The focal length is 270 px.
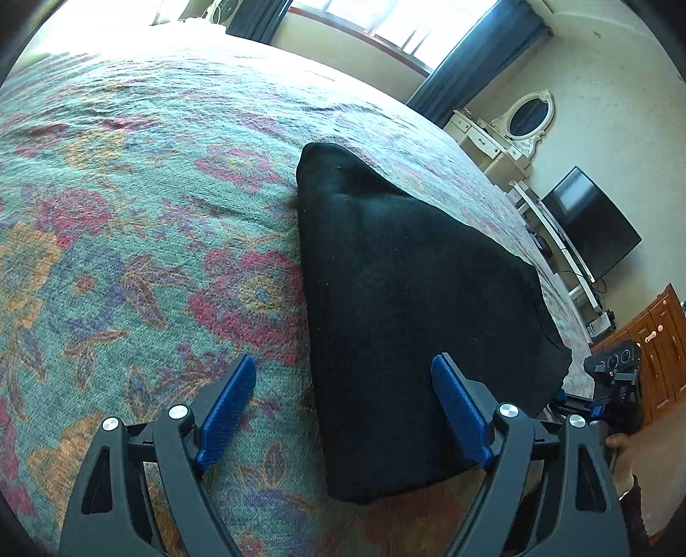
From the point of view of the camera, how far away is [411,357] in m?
0.12

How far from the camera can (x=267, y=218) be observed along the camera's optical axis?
18.5cm

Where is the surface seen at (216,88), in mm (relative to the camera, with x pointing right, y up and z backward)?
(-201, 307, -309)

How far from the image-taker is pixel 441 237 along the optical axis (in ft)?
0.64

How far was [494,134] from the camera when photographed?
2252 millimetres

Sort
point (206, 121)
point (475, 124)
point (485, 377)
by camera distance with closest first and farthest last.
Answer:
1. point (485, 377)
2. point (206, 121)
3. point (475, 124)

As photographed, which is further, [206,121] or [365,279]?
[206,121]

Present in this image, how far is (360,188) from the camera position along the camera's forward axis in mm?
196

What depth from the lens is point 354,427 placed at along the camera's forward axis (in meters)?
0.09

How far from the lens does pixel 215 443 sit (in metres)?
0.07

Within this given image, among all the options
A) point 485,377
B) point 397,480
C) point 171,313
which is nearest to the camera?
point 397,480

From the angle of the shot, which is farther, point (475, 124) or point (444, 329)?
point (475, 124)

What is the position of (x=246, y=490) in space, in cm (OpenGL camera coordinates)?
(-4.0, -8.8, -7.9)

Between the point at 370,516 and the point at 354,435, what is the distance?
0.06m

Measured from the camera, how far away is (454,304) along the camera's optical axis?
0.16m

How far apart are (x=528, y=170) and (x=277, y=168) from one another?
2759mm

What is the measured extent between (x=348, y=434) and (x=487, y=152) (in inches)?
104.56

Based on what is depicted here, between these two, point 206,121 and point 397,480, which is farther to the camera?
point 206,121

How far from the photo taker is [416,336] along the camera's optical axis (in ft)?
0.42

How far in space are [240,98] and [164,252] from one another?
1.056 feet

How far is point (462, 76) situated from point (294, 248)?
131.65 inches

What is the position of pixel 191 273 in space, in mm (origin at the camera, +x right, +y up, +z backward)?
(-83, 3, -129)

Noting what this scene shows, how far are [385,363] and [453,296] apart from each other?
7.9cm
